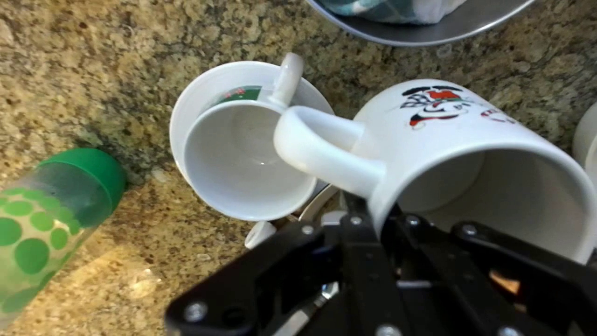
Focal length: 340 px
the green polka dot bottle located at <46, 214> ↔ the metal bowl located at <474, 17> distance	14 in.
